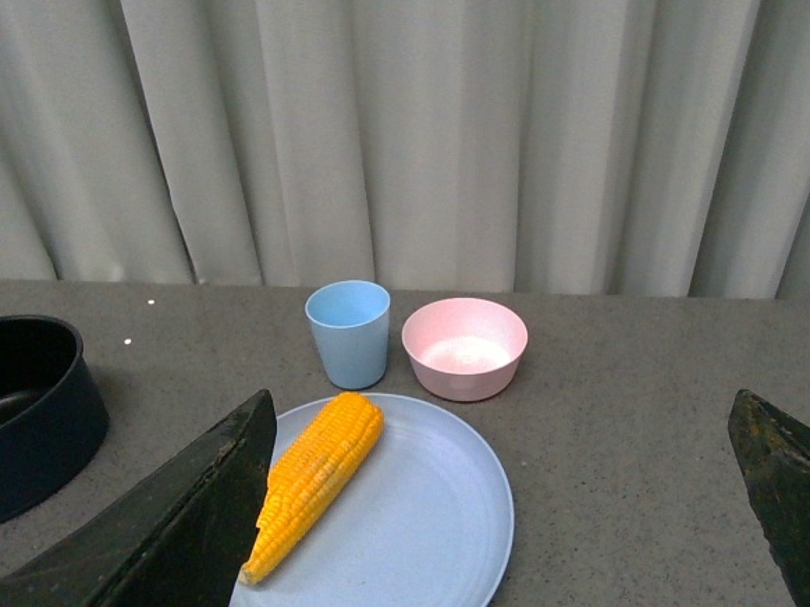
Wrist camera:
**how far do I still have to push forward to be even with the corn located at (x=316, y=467)
(A) 91.3 centimetres
(B) 41.8 centimetres
(C) 19.1 centimetres**
(C)

**Give the lateral move that would center the gripper on the corn located at (x=316, y=467).
(A) left: 9.8 centimetres
(B) right: 9.8 centimetres**
(A)

